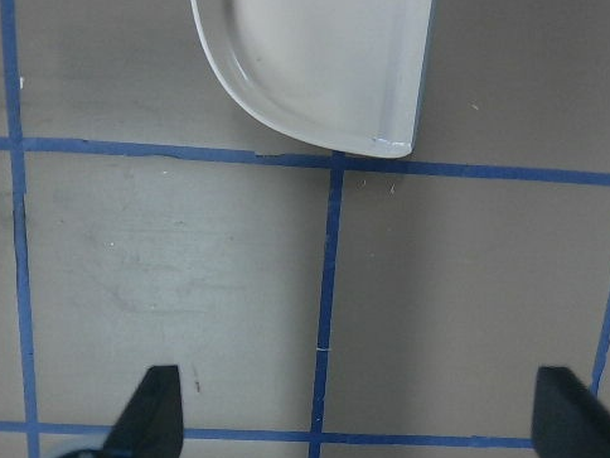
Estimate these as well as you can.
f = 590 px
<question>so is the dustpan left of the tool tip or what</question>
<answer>Yes.</answer>
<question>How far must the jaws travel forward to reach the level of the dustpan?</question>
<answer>Projected onto the approach axis, the distance from the fingertips to the dustpan comes to 29.2 cm.</answer>
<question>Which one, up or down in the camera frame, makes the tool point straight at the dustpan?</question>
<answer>In the camera picture, the vertical way to aim at the dustpan is up.</answer>
